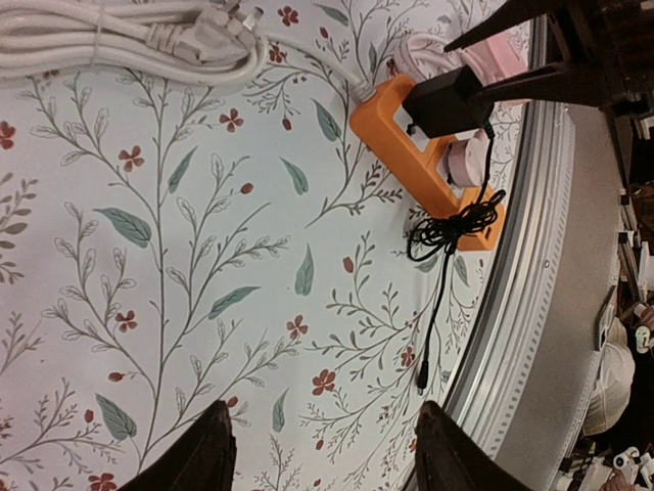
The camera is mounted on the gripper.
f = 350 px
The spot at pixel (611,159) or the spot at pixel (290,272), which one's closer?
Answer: That would be the spot at pixel (290,272).
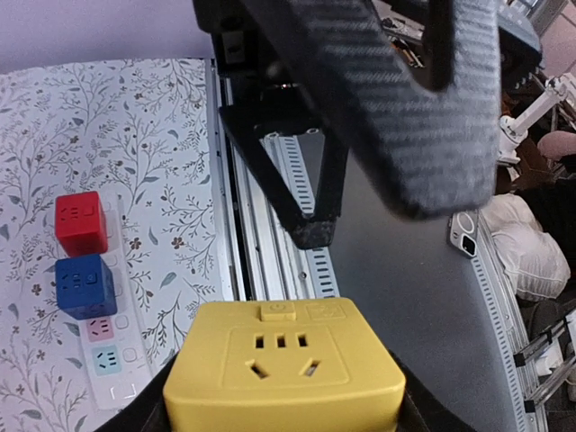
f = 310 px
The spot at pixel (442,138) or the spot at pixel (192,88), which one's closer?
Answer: That would be the spot at pixel (442,138).
